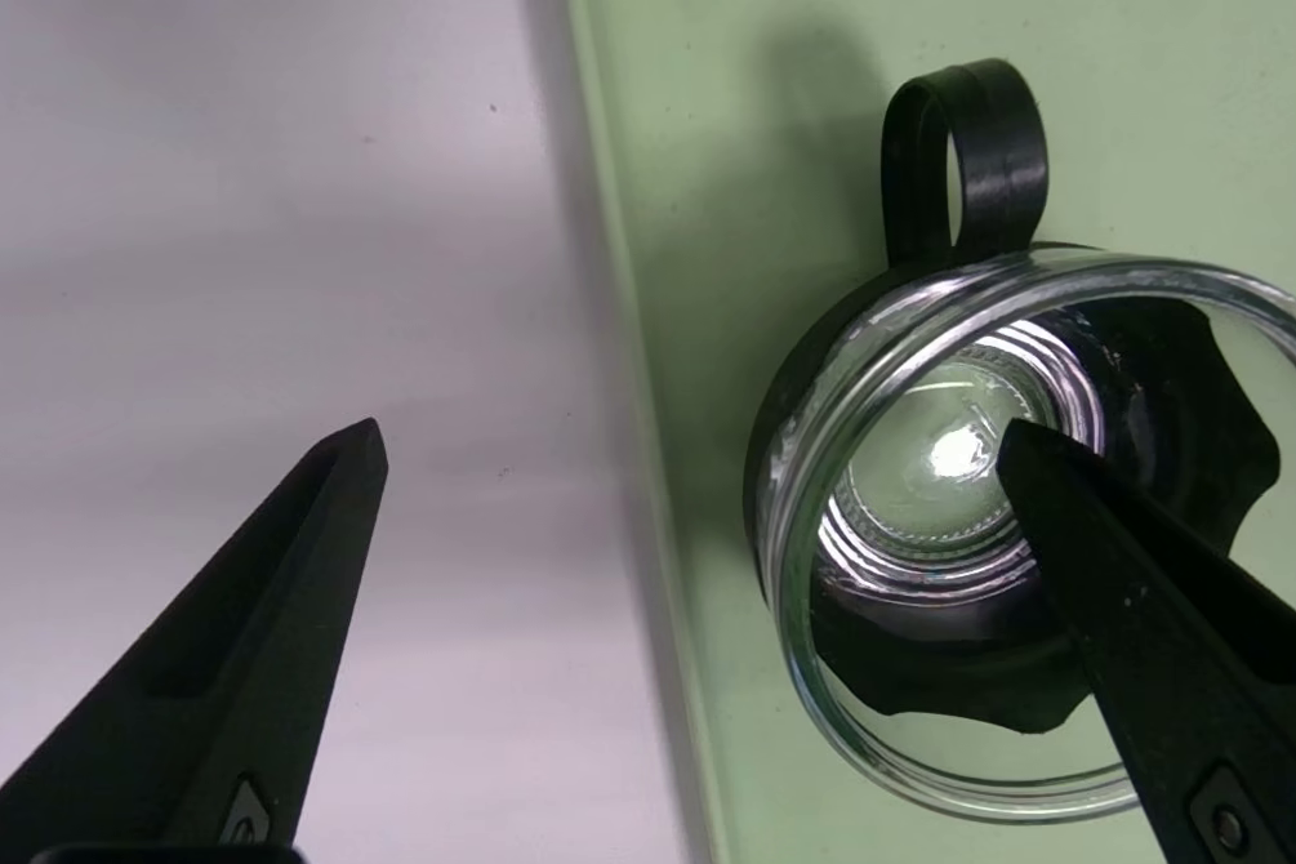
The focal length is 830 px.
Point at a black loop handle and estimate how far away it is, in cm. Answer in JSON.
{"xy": [965, 105], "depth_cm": 9.9}
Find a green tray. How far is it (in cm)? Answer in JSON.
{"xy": [1251, 117], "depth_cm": 13.3}
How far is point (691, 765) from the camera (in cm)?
17.4
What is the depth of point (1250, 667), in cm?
7.8
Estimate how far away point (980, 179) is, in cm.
9.9
